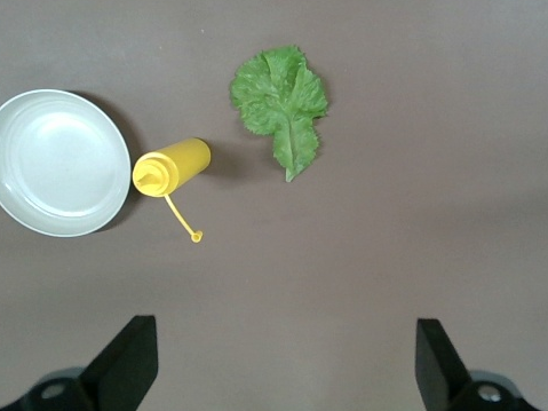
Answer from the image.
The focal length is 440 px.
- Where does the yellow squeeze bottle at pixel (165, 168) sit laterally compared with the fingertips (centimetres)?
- left by 14.7 cm
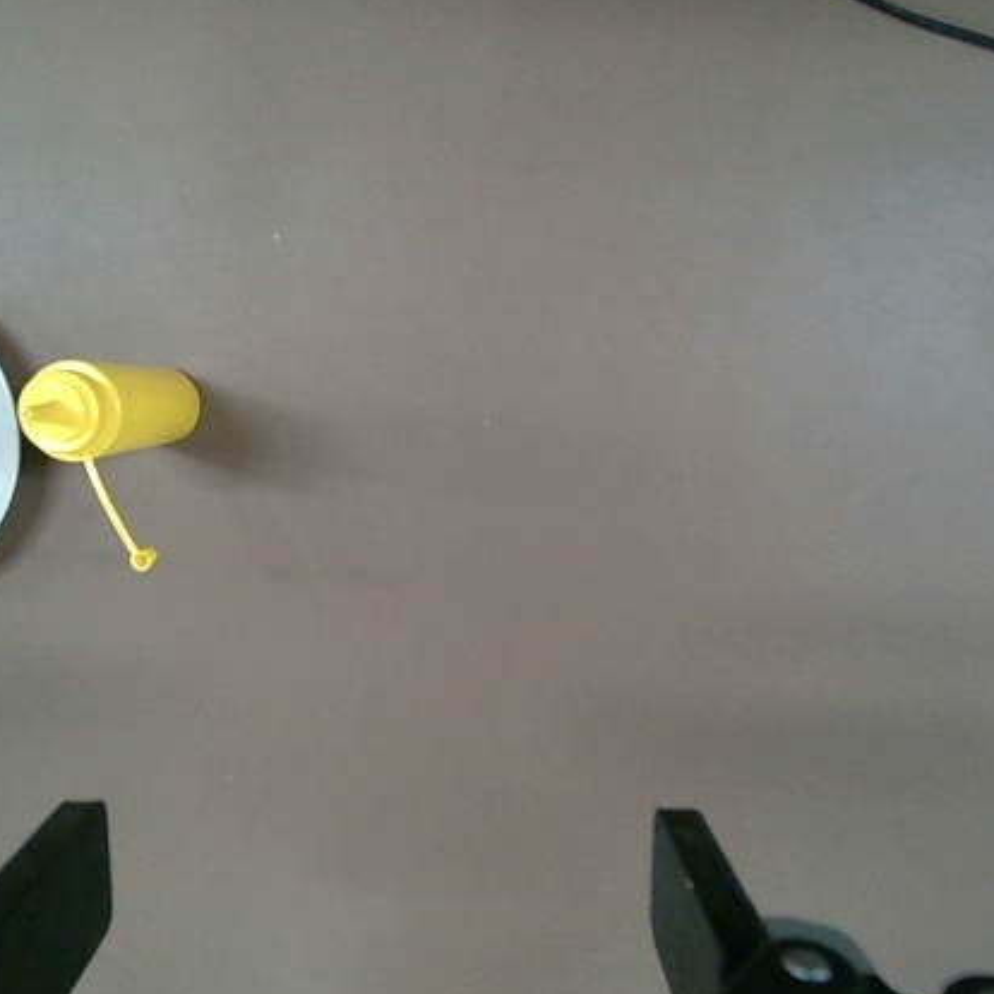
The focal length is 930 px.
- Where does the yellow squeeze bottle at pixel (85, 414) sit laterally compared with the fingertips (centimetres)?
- left by 16.3 cm
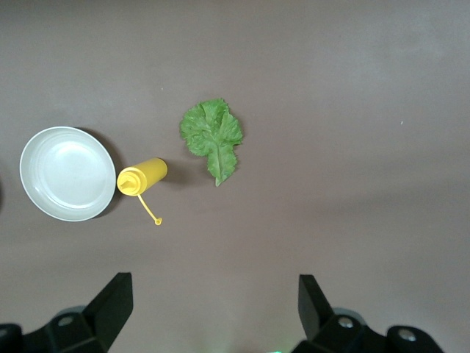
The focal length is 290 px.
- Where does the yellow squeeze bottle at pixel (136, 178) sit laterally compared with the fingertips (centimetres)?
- left by 15.0 cm
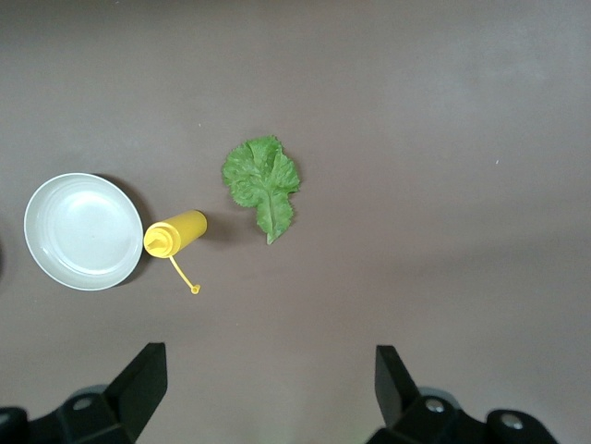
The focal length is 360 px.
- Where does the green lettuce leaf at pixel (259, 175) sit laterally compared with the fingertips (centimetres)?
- left by 4.6 cm
